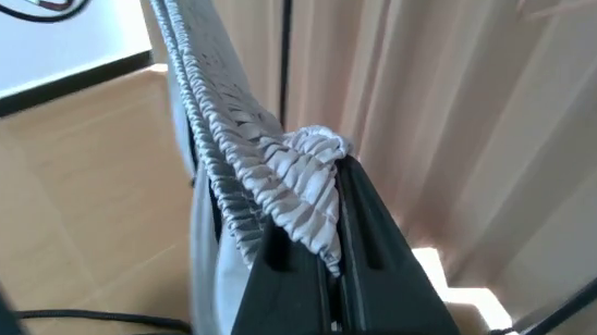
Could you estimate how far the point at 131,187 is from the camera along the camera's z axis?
123.7cm

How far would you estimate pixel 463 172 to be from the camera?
824 millimetres

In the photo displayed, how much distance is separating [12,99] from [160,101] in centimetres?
68.3

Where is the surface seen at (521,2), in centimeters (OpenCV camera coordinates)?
(35.6, -26.4, 57.0)

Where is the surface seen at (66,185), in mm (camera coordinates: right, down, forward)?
(-838, 65, 1255)

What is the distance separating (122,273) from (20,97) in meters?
1.137

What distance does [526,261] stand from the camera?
2.783 ft

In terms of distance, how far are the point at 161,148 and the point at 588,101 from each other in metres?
1.283

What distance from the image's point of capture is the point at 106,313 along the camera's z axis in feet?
3.074

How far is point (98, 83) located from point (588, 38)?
185.8 centimetres

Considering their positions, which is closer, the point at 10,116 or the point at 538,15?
the point at 538,15

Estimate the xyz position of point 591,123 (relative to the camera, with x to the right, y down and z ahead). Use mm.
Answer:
(504, -76, 609)

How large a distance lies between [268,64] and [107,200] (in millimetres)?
725

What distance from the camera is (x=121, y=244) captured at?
1098mm

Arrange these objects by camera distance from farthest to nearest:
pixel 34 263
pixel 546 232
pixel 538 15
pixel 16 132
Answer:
pixel 16 132 > pixel 34 263 > pixel 546 232 > pixel 538 15

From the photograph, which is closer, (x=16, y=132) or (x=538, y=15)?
(x=538, y=15)

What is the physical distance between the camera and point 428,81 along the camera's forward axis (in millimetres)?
770

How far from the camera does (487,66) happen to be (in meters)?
0.663

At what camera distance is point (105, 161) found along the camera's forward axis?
132.5 centimetres

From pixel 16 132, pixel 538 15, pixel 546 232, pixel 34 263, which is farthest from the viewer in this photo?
pixel 16 132

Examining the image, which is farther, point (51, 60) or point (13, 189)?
point (51, 60)

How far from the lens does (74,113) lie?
59.86 inches

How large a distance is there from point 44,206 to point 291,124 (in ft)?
2.964
